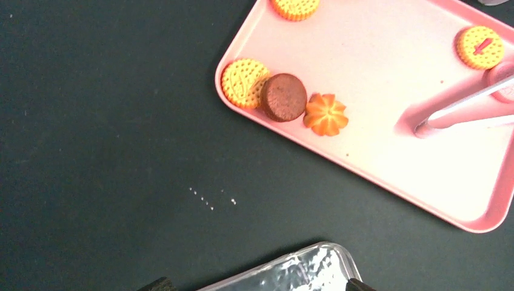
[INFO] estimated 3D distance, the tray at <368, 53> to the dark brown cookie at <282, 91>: 4.4 inches
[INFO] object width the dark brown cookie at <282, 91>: 1.7 inches
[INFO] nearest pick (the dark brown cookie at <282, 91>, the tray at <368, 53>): the dark brown cookie
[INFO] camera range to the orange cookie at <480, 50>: 10.8 inches
